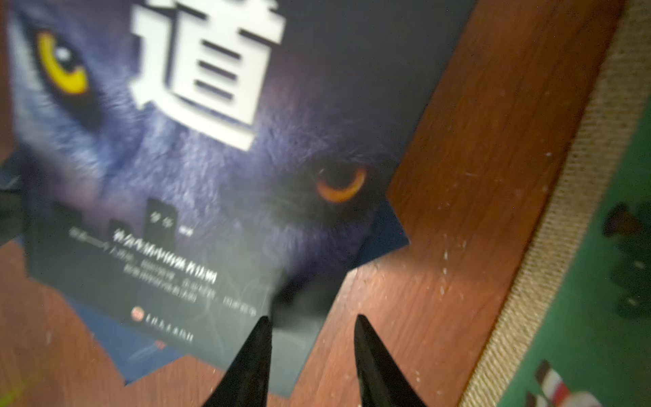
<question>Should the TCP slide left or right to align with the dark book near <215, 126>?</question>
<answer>left</answer>
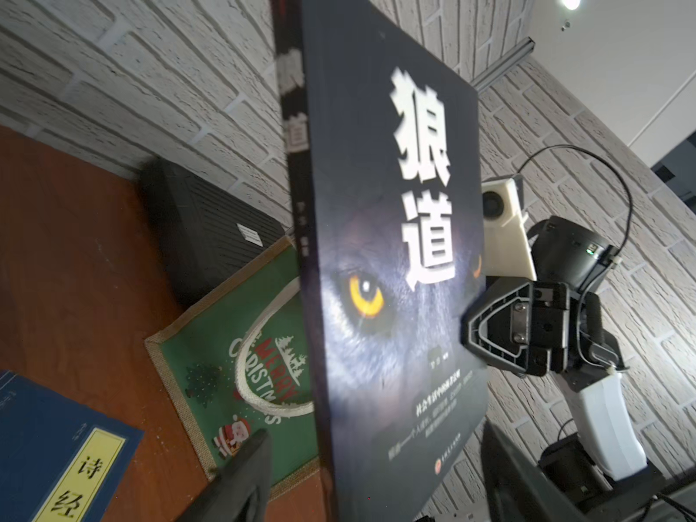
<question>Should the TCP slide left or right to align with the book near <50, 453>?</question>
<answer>left</answer>
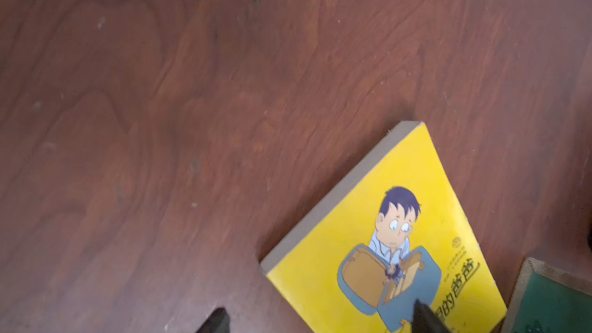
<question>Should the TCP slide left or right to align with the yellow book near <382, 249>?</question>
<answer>right</answer>
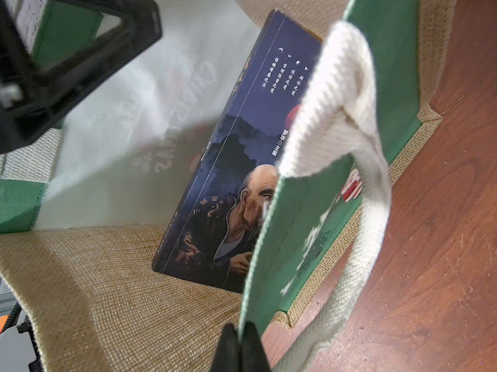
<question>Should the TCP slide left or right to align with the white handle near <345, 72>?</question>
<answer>right</answer>
